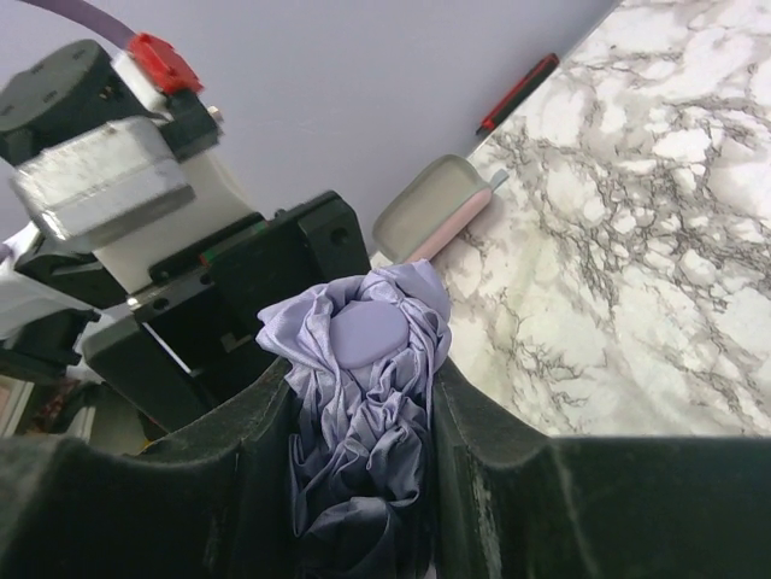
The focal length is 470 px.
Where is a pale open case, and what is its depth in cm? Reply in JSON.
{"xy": [434, 209], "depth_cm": 69.6}
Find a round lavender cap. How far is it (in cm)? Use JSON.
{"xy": [368, 332], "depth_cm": 11.2}
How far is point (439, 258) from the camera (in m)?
0.67
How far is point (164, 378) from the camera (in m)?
0.17
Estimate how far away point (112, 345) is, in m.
0.16
